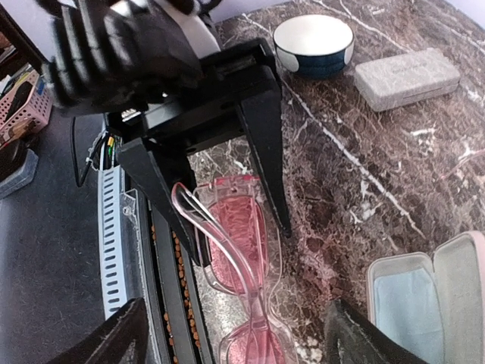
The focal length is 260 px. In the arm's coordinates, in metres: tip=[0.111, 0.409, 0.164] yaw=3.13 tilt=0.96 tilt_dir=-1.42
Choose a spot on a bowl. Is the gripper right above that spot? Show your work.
Bowl: at (314, 45)
Where the gripper would land: (273, 312)
Offset right in the image ≈ 0.083 m
Offset up in the image ≈ 0.293 m
Image right, in the arm's axes = (cos(yaw), sin(yaw)) = (cos(3.13), sin(3.13)) = (-1.000, 0.012)
Image up, in the arm's axes = (-sin(yaw), cos(yaw)) = (-0.012, -1.000)
Move = offset right * image right + offset up * image up = 0.083 * (-1.000, 0.012) + 0.293 * (-0.012, -1.000) = (-0.087, -0.292) m
Target = tip + move = (0.111, 0.409) + (-0.087, -0.292) = (0.024, 0.117) m
Length of the move = sqrt((-0.087)^2 + (-0.292)^2) = 0.305 m
Lined up (within 0.02 m)? 0.305 >= 0.02, so no
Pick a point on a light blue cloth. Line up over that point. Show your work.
Light blue cloth: at (408, 316)
Where the gripper would land: (273, 312)
Offset right in the image ≈ 0.130 m
Offset up in the image ≈ -0.021 m
Image right, in the arm's axes = (cos(yaw), sin(yaw)) = (cos(3.13), sin(3.13)) = (-1.000, 0.012)
Image up, in the arm's axes = (-sin(yaw), cos(yaw)) = (-0.012, -1.000)
Move = offset right * image right + offset up * image up = 0.130 * (-1.000, 0.012) + (-0.021) * (-0.012, -1.000) = (-0.130, 0.023) m
Target = tip + move = (0.111, 0.409) + (-0.130, 0.023) = (-0.019, 0.432) m
Length of the move = sqrt((-0.130)^2 + 0.023^2) = 0.132 m
Lined up before moving (within 0.02 m)? 0.132 >= 0.02, so no
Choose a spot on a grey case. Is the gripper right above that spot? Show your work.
Grey case: at (391, 83)
Where the gripper would land: (273, 312)
Offset right in the image ≈ 0.173 m
Offset up in the image ≈ 0.238 m
Image right, in the arm's axes = (cos(yaw), sin(yaw)) = (cos(3.13), sin(3.13)) = (-1.000, 0.012)
Image up, in the arm's axes = (-sin(yaw), cos(yaw)) = (-0.012, -1.000)
Move = offset right * image right + offset up * image up = 0.173 * (-1.000, 0.012) + 0.238 * (-0.012, -1.000) = (-0.176, -0.236) m
Target = tip + move = (0.111, 0.409) + (-0.176, -0.236) = (-0.065, 0.173) m
Length of the move = sqrt((-0.176)^2 + (-0.236)^2) = 0.294 m
Lined up (within 0.02 m)? 0.294 >= 0.02, so no
